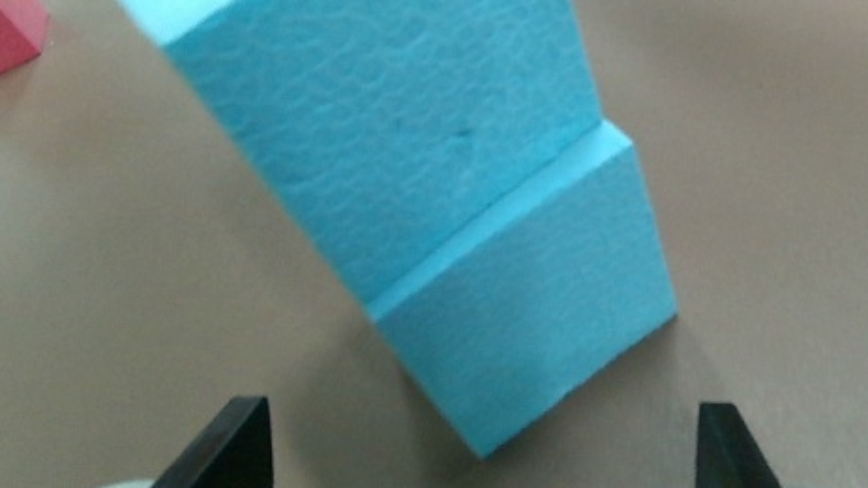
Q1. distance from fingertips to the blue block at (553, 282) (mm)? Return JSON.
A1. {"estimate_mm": 36}

